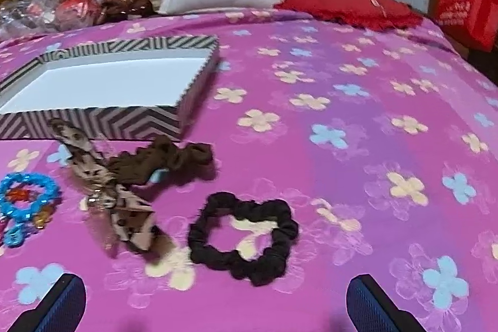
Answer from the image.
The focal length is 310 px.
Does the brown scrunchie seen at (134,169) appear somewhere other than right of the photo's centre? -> Yes
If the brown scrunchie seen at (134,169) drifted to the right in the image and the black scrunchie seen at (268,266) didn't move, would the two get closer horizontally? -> Yes
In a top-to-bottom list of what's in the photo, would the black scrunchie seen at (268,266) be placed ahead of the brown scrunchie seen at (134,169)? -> No
